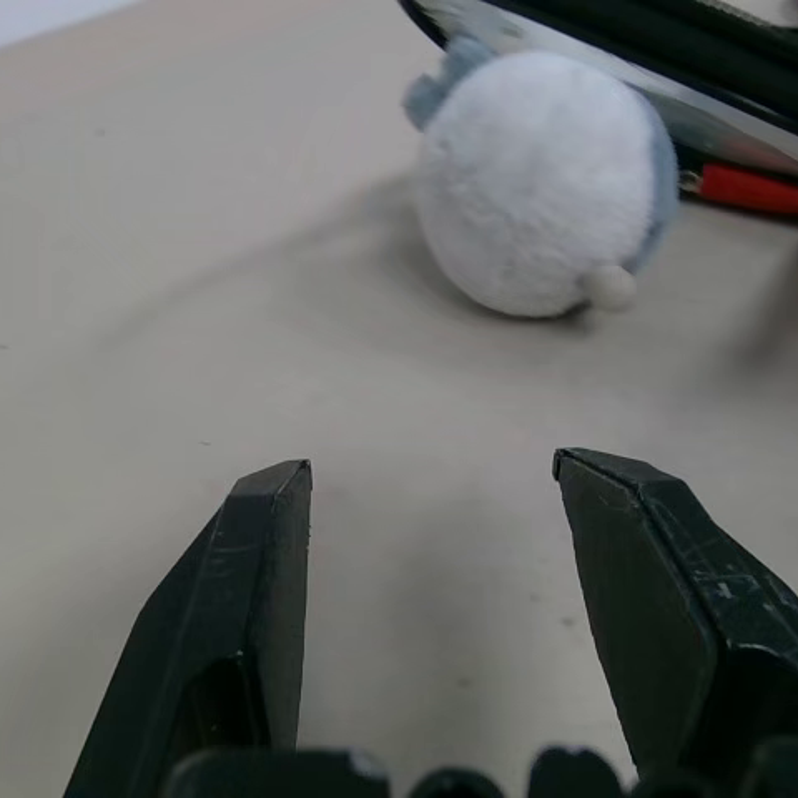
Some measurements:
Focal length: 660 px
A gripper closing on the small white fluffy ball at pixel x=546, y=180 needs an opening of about 71 mm.
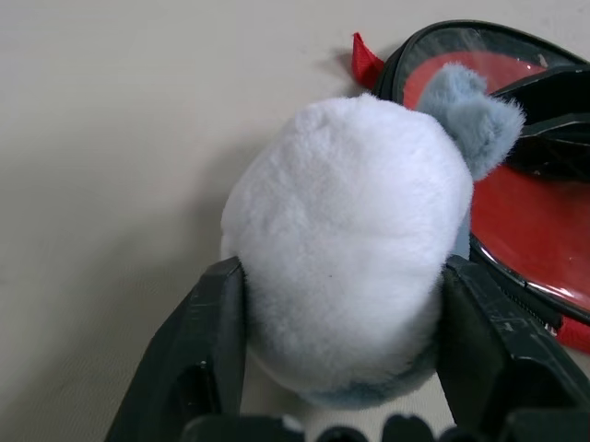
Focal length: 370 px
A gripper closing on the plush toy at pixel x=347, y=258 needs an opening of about 58 mm.
